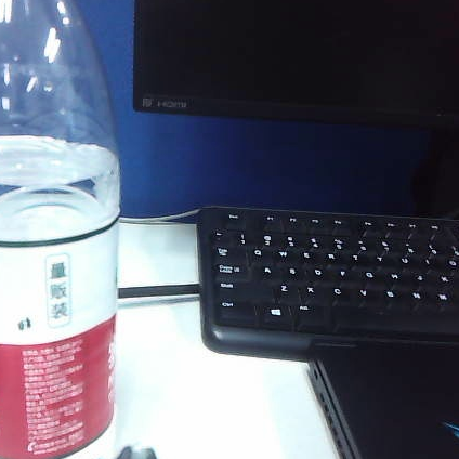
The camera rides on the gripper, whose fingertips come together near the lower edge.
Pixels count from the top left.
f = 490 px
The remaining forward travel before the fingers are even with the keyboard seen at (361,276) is 9.7 in.
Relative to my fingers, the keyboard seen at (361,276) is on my right.
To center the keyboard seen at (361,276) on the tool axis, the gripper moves 5.3 in right and 4.3 in down.
